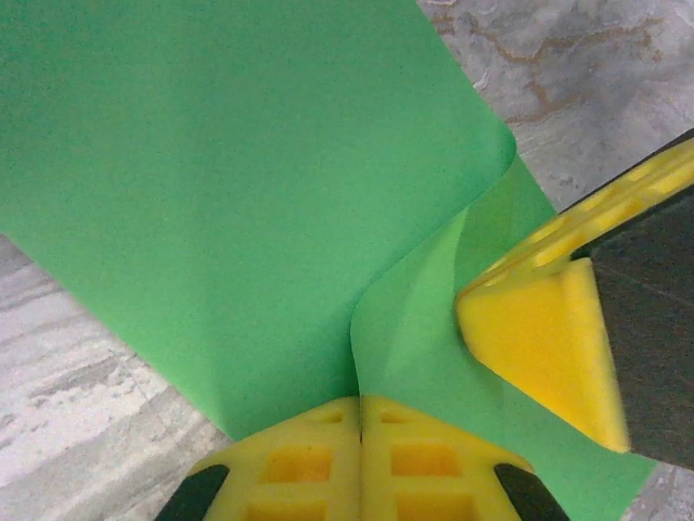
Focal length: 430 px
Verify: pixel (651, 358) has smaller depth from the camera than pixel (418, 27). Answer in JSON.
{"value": true}
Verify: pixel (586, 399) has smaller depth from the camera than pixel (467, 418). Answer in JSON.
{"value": true}
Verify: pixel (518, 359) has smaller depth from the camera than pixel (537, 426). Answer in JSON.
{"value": true}
